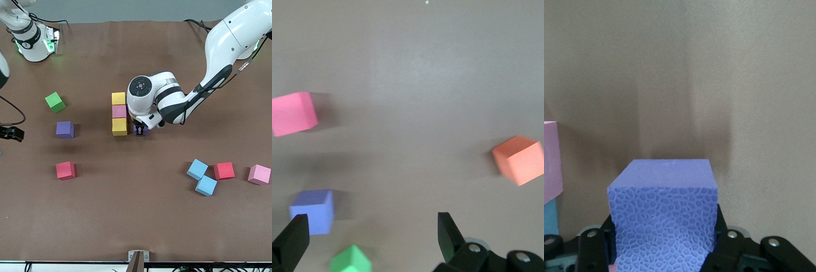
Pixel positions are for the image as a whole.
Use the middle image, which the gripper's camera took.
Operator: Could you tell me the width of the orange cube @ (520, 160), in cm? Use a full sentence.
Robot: The width of the orange cube @ (520, 160) is 9.2cm.
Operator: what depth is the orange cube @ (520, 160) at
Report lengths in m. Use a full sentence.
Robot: In this image, the depth of the orange cube @ (520, 160) is roughly 0.387m.
